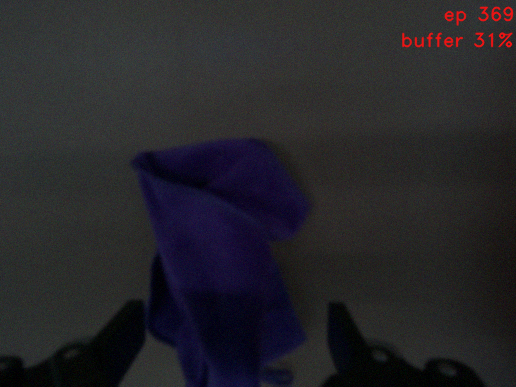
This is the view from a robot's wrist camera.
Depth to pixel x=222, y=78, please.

18.1 cm, roughly.

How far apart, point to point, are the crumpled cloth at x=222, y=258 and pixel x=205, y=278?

Roughly 1.3 cm in a straight line.

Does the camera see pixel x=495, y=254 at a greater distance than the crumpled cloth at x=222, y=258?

Yes

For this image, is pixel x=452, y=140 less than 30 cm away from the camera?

Yes

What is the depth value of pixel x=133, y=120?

Somewhere near 19.3 cm.

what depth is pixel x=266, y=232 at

I'd say 17.2 cm.

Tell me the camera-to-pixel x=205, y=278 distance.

The camera is 15.5 cm from pixel x=205, y=278.

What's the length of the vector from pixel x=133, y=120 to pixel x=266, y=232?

I get 10.8 cm.

